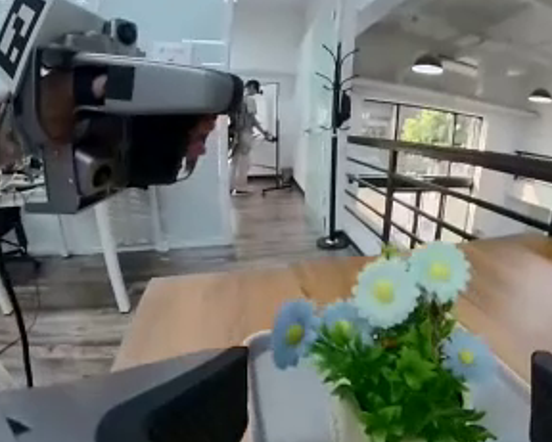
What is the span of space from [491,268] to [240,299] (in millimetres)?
489

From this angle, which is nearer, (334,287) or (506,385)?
(506,385)

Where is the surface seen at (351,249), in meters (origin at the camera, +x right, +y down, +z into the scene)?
(0.672, 0.265, 2.576)

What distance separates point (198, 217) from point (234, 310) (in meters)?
2.481

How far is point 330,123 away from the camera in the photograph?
2.416m

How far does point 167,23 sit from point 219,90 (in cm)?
280.6

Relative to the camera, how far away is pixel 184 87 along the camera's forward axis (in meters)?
0.156

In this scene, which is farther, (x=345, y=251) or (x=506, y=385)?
(x=345, y=251)

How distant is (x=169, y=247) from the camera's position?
9.382ft

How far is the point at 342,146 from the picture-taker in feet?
7.960

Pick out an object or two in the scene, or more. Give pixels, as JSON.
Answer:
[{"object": "flower", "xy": [391, 377]}]

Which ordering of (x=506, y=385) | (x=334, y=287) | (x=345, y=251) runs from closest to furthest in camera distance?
(x=506, y=385) → (x=334, y=287) → (x=345, y=251)

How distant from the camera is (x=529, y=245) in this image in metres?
0.557

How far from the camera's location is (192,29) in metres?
2.289

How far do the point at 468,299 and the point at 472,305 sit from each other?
0.017m

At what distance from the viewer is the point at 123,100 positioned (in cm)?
16.0

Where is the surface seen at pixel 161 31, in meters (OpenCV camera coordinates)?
(-1.057, -1.550, 2.302)

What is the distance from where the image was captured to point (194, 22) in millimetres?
2275
